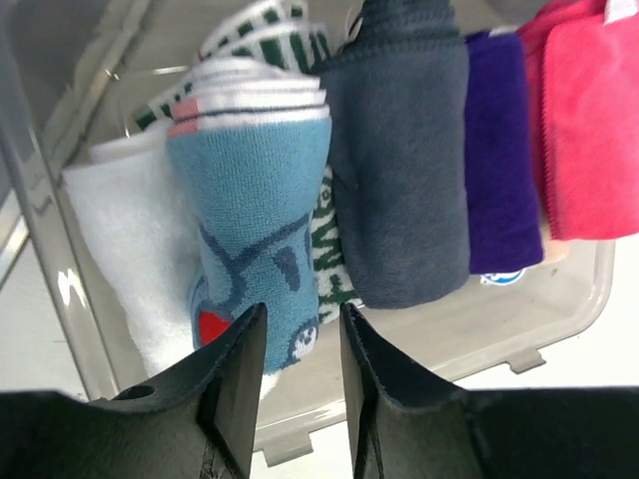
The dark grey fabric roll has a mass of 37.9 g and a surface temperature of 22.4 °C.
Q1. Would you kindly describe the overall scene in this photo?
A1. A clear plastic bin sits on a pale surface and holds several rolled or folded fabric items in different colours. Two dark gripper fingers reach in from the bottom of the view, close to the fabric.

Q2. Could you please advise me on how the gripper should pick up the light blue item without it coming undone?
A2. Close the fingers gently around its sides and lift it straight up, so the folded layers stay together.

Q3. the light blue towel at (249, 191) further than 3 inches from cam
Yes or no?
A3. Yes

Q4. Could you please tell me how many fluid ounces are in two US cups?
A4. Two US cups contain 16 US fluid ounces.

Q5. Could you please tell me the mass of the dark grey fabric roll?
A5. The dark grey fabric roll has a mass of 37.9 g.

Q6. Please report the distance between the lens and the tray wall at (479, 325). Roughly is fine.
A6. Estimated at 14 inches.

